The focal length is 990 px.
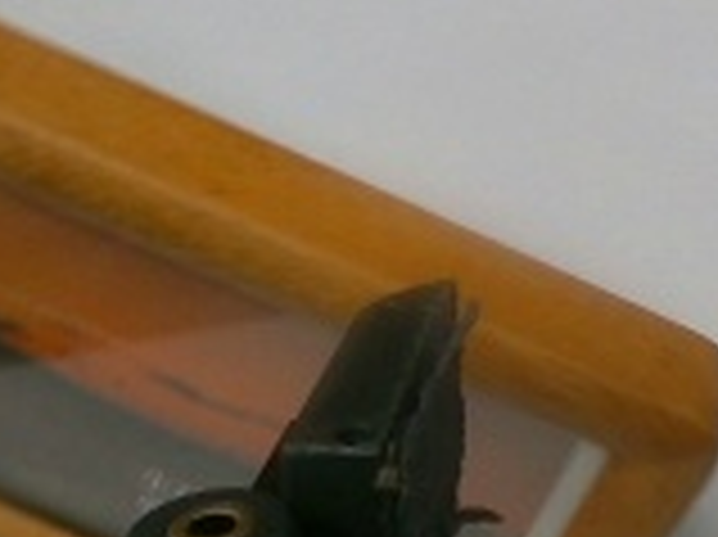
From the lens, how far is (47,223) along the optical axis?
170 mm

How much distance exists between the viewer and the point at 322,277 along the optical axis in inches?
5.71

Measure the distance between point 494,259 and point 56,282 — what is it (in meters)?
0.08

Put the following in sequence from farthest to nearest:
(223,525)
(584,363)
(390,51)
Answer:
(390,51) > (584,363) > (223,525)

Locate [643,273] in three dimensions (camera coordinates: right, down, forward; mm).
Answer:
(91, 1, 303)

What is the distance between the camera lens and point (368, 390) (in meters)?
0.08

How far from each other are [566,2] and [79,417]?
0.30 m

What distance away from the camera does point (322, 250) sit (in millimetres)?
145

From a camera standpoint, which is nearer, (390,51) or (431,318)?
(431,318)

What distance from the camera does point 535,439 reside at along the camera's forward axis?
14.6 centimetres

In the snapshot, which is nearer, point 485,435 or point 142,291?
point 485,435

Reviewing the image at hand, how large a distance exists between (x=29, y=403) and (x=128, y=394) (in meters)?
0.03

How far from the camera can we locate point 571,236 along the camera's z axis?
322mm

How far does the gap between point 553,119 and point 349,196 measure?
9.24 inches

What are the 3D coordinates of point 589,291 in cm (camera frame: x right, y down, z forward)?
(3.5, 0.3, 14.5)

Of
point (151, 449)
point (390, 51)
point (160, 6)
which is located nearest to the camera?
point (151, 449)

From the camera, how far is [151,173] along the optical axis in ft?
0.51

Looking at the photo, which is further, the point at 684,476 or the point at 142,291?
the point at 142,291

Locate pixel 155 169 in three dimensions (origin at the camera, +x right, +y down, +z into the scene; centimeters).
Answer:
(-2.9, -1.4, 15.5)

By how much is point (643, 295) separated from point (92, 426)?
0.17 meters

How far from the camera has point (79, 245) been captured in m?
0.17

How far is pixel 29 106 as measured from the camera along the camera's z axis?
15.9 cm

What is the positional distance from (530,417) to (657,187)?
0.21 metres
